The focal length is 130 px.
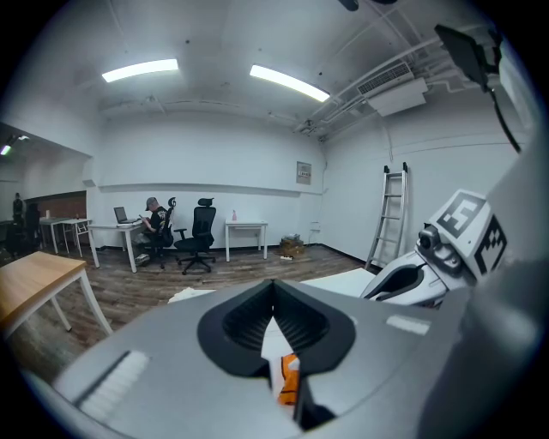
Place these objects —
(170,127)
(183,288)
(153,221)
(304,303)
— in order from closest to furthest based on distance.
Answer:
(304,303) < (183,288) < (153,221) < (170,127)

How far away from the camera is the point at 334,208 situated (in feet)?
9.142

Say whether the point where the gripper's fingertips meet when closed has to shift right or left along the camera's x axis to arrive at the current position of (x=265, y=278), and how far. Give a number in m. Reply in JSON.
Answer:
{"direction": "left", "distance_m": 0.090}

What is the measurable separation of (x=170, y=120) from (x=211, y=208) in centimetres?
204.9

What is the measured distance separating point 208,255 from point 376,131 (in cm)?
392.0

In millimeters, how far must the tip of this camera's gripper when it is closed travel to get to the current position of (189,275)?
2034

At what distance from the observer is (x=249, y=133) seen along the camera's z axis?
7.748ft

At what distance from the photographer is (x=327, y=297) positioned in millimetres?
74

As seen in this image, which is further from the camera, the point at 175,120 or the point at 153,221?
the point at 175,120

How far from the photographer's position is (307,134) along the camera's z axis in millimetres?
2737

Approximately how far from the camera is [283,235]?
2.970 metres

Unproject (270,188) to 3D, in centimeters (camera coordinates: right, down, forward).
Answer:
(-1.3, -63.5, 268.0)

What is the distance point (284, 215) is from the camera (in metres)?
2.904

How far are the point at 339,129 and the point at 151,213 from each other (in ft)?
13.387

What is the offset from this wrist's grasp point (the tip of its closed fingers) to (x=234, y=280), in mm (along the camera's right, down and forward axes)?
(-505, 799, 1516)

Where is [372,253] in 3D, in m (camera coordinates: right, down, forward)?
(1.624, 0.563, 1.726)

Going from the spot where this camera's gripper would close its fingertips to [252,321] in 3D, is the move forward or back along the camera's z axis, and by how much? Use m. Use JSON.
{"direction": "back", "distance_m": 0.033}

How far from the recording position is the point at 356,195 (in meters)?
2.267

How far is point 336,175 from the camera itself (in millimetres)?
2705

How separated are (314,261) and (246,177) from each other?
2116mm

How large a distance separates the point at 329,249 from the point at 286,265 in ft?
4.558

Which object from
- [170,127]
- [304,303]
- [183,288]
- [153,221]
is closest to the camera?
[304,303]

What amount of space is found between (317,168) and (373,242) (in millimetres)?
2111

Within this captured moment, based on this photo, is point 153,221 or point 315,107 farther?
point 315,107

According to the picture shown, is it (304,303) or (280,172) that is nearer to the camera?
(304,303)

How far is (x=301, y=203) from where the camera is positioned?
9.833 ft

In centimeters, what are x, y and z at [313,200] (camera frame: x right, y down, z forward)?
(104.4, -44.8, 309.3)
